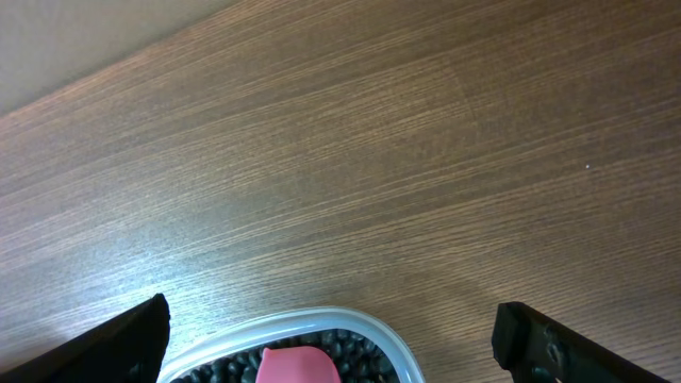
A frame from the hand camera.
Q1. For this image, determine the depth of the point at (49, 271). (in centimeters) Roughly is fine.
A1. 32 centimeters

Q2. Roughly how far is the point at (49, 271) from the point at (297, 17) in the actual scene, in centimeters? Roughly is fine.
A2. 33 centimeters

Q3. I need to know which of the point at (486, 350) and the point at (29, 79) is farther from the camera.
A3. the point at (29, 79)

